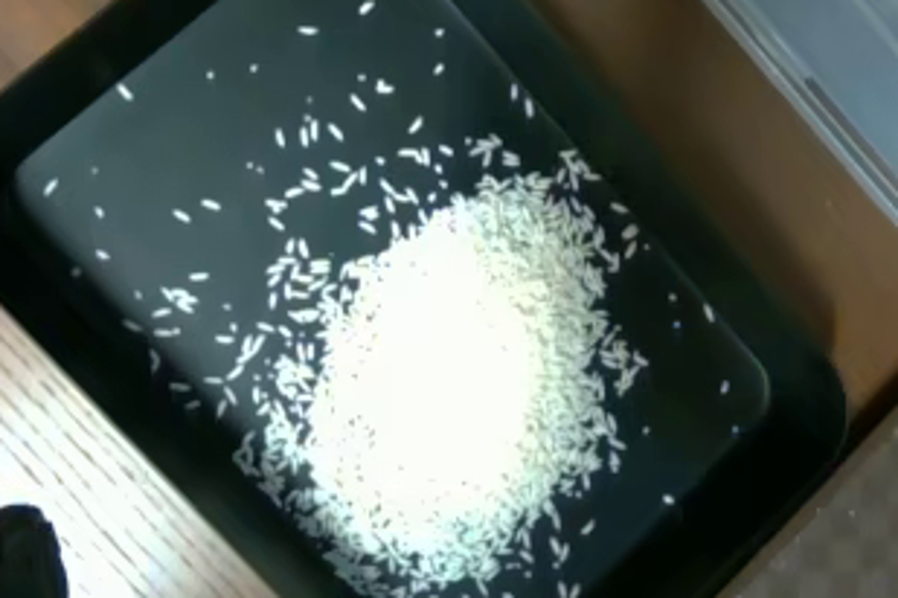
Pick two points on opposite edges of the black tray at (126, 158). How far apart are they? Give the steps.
Physical size ≈ 20.2 cm
Edges: (192, 502), (615, 104)
Size in the image = √((615 - 192)² + (502 - 104)²) = 581 px
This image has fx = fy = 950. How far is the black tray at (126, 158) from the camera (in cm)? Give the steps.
Distance = focal length × physical size / size in the image = 950 × 20.2 / 581 = 33.0 cm
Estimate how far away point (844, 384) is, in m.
0.34
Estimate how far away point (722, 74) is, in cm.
36.2
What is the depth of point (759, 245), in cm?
36.3
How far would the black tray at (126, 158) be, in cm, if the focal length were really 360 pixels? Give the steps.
Distance = focal length × physical size / size in the image = 360 × 20.2 / 581 = 12.5 cm
